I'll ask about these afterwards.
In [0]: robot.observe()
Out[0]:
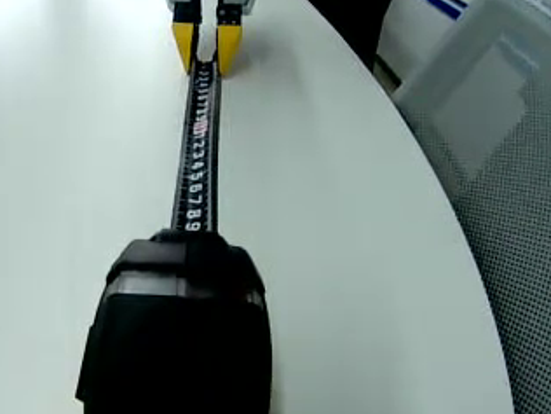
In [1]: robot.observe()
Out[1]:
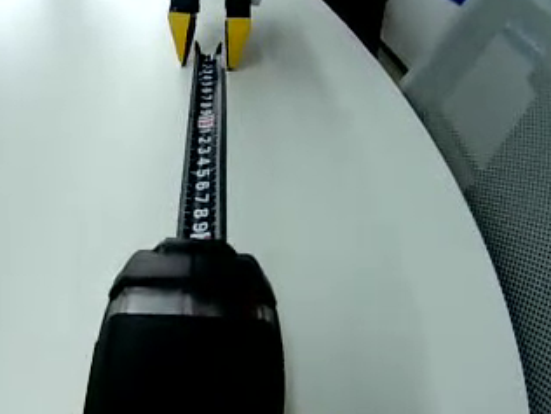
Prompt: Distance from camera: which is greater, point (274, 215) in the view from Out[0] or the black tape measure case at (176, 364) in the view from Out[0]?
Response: It would be point (274, 215) in the view from Out[0].

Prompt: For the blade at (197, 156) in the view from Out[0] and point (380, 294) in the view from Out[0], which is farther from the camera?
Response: The blade at (197, 156) in the view from Out[0] is further away.

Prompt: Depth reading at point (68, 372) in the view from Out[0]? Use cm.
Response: It's about 12.6 centimetres away.

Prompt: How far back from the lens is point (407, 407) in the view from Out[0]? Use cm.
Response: Estimated at 15.5 centimetres.

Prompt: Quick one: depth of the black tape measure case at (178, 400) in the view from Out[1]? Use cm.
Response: It's about 6.3 centimetres away.

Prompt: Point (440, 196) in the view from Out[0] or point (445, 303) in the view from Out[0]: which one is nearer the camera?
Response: Point (445, 303) in the view from Out[0] is nearer.

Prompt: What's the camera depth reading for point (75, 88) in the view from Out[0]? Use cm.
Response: Roughly 27.6 centimetres from the viewpoint.

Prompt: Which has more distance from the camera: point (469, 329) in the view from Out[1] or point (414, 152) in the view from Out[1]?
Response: Point (414, 152) in the view from Out[1] is the more distant one.

